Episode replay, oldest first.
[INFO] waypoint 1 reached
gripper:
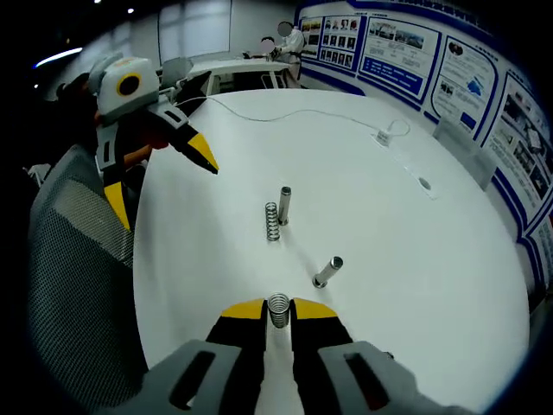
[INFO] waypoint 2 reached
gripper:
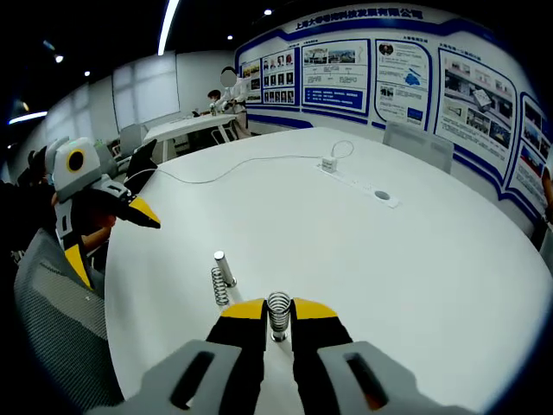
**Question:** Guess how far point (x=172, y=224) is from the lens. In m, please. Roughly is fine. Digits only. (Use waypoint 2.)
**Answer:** 0.31

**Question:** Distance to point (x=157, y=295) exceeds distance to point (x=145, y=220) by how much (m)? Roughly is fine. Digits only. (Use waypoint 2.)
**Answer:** 0.03

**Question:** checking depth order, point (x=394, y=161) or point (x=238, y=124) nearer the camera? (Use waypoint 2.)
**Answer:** point (x=394, y=161)

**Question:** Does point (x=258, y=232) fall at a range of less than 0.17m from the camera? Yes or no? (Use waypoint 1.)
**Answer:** No.

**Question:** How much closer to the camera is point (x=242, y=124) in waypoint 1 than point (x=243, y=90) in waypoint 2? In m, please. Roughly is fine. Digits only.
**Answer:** 1.67

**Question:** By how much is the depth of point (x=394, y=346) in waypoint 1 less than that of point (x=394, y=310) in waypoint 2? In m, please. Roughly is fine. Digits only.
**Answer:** 0.03

